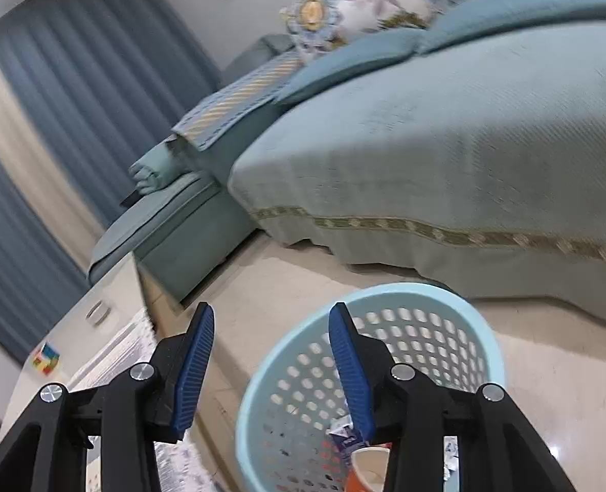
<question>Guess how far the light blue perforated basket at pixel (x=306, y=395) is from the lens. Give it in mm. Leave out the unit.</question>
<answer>377</answer>
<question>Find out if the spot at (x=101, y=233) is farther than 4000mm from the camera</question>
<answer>no</answer>
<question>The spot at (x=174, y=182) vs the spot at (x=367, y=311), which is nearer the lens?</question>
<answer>spot at (x=367, y=311)</answer>
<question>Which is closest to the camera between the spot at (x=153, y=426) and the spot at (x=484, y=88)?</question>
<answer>spot at (x=153, y=426)</answer>
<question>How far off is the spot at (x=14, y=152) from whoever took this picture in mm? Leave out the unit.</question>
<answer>1503</answer>
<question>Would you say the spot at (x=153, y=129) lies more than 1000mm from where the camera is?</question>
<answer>yes</answer>
